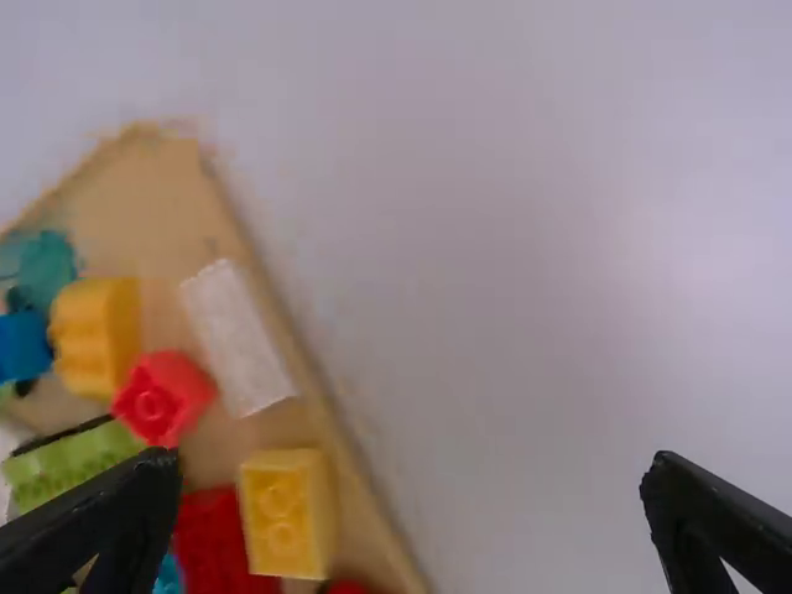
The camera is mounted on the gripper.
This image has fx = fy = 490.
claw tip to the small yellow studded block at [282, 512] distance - 4.8 inches.
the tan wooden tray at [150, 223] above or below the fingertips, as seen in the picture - Above.
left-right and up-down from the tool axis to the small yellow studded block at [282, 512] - Left: 2.0 inches / down: 3.5 inches.
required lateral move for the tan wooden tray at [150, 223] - Left.
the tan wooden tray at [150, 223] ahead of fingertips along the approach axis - 5.8 inches.
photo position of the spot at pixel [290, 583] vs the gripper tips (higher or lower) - Lower.
